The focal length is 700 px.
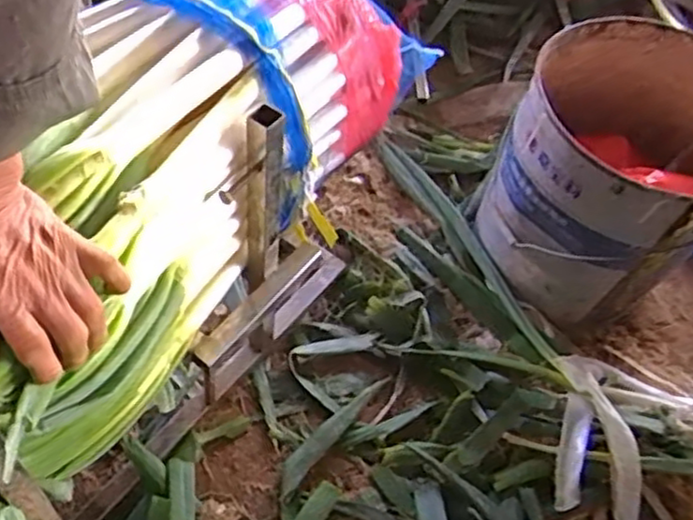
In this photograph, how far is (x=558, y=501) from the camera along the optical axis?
2.799ft

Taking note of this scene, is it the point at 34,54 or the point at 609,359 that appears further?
the point at 609,359

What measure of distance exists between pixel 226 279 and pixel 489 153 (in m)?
0.636

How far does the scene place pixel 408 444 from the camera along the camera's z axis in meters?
0.886

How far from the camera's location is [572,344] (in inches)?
41.32

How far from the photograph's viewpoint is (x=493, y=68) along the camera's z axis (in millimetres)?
1374

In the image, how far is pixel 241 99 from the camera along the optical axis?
631 mm

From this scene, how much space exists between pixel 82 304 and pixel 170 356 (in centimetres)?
23.2

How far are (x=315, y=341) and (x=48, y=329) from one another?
558mm

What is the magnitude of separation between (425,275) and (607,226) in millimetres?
278

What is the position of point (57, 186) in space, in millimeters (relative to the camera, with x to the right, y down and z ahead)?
(-218, -55, 508)

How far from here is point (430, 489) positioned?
0.856m

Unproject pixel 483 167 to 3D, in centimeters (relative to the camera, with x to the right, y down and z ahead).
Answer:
(22.4, -15.4, 121.1)

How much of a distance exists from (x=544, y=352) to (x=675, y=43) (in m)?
0.436

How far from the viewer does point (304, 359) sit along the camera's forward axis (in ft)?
3.113

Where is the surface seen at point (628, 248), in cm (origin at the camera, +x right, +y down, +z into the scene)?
(32.2, -1.2, 85.7)

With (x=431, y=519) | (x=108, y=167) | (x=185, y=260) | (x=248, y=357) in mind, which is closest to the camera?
(x=108, y=167)

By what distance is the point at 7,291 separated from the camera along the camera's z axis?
0.434m

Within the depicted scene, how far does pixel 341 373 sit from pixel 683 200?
1.481ft

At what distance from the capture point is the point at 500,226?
3.317 feet

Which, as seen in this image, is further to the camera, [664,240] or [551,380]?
[551,380]

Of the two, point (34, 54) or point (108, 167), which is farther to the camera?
point (108, 167)

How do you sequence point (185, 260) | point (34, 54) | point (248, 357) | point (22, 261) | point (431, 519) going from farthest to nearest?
point (248, 357)
point (431, 519)
point (185, 260)
point (22, 261)
point (34, 54)
